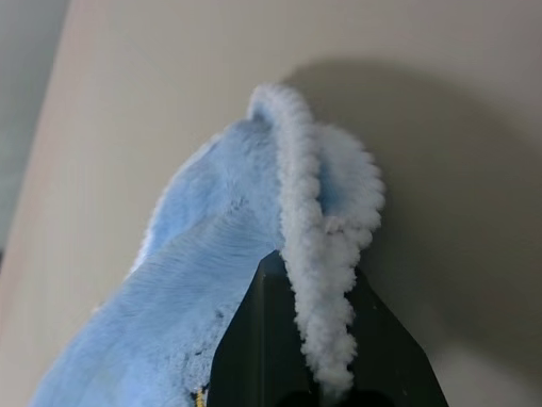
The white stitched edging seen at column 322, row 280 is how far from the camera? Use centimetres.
6.7cm.
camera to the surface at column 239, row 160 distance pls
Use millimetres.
110mm.
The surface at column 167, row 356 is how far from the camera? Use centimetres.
13.3cm.
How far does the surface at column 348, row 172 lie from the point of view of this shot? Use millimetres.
86mm.
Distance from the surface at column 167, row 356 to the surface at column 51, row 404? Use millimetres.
101mm.
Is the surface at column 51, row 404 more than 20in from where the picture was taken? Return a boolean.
False
